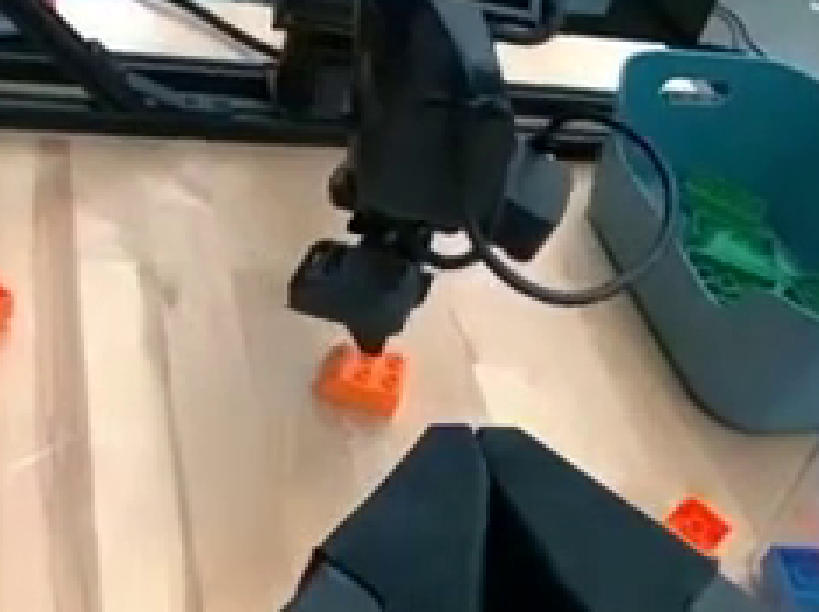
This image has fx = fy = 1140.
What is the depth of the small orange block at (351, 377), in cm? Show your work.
Actual span ≈ 4.8 cm
Edge pixels: (319, 371), (401, 387)
Apparent span = √((401 - 319)² + (387 - 371)²) = 84 px
Depth = focal length × actual span / apparent span = 1140 × 4.8 / 84 = 65.1 cm
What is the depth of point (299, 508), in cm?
59.5
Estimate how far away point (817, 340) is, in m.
0.648
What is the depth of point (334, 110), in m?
0.810
